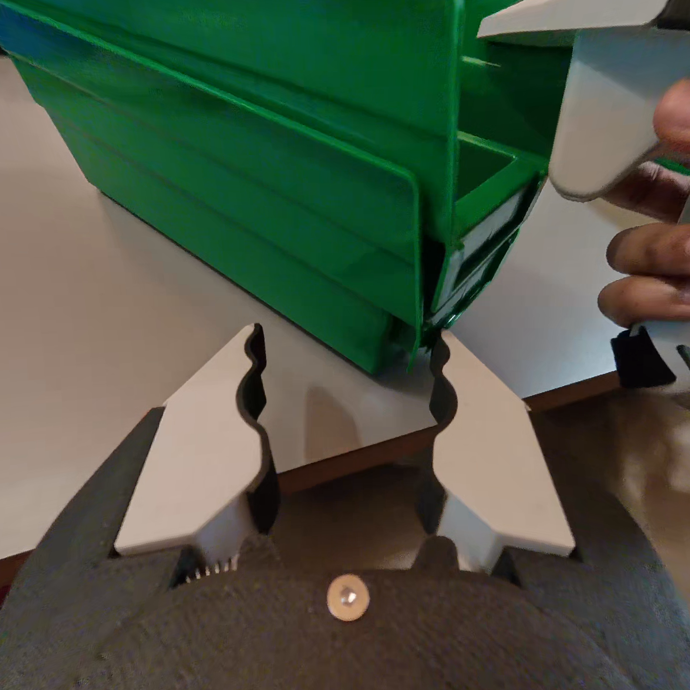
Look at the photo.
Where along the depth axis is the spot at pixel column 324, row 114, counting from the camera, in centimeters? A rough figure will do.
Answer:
10 centimeters.
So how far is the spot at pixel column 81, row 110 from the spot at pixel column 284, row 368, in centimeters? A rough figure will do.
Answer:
17 centimeters.
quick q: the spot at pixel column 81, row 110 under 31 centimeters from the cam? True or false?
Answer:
True.
